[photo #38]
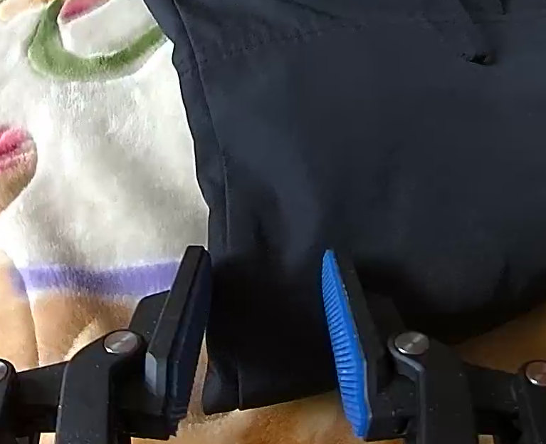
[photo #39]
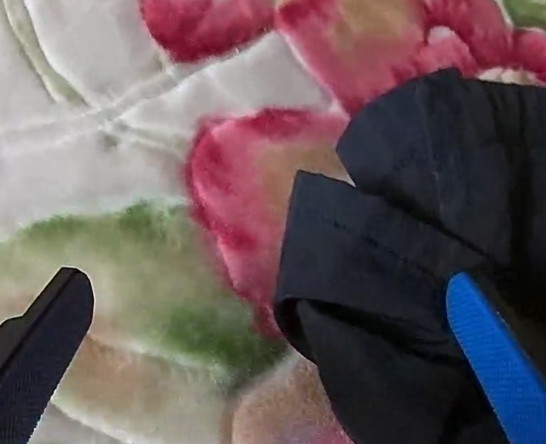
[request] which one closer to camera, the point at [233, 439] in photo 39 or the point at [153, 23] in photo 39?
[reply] The point at [233, 439] in photo 39
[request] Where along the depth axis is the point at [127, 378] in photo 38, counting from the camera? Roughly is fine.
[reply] 75 millimetres
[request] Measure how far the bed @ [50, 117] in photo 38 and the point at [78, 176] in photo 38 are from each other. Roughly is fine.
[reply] 44 millimetres
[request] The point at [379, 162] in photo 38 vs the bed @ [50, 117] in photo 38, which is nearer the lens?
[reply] The point at [379, 162] in photo 38
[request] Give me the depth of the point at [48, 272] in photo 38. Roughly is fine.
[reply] 149 millimetres
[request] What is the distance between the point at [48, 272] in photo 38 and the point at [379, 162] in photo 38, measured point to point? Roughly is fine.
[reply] 126 millimetres
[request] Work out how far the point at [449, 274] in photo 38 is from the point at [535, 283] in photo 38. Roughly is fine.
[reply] 38 millimetres
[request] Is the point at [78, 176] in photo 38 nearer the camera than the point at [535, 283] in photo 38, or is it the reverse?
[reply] The point at [535, 283] in photo 38
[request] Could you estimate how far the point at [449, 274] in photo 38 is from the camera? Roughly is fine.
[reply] 132 millimetres
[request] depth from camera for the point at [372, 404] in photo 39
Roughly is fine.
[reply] 118 millimetres
